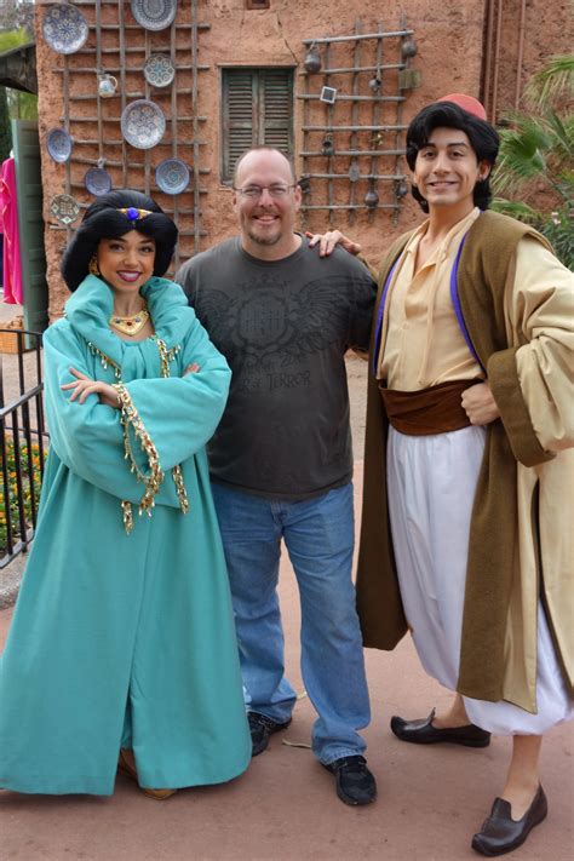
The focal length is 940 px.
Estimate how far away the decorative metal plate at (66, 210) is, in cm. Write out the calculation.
Edges: (65, 193), (65, 226)
Real size ≈ 31.6 cm
Size in pixels = 226 - 193 = 33 px
Depth = focal length · real size / size in pixels = 940 · 31.6 / 33 = 900.1 cm
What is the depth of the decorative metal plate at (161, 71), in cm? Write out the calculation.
Edges: (159, 54), (159, 89)
Real size ≈ 32.2 cm
Size in pixels = 89 - 54 = 35 px
Depth = focal length · real size / size in pixels = 940 · 32.2 / 35 = 864.8 cm
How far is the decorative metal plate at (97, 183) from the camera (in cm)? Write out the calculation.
Edges: (97, 166), (97, 197)
Real size ≈ 30.0 cm
Size in pixels = 197 - 166 = 31 px
Depth = focal length · real size / size in pixels = 940 · 30.0 / 31 = 909.7 cm
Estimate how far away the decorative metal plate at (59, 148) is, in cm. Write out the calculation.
Edges: (59, 127), (60, 164)
Real size ≈ 34.9 cm
Size in pixels = √((60 - 59)² + (164 - 127)²) = 37 px
Depth = focal length · real size / size in pixels = 940 · 34.9 / 37 = 886.6 cm
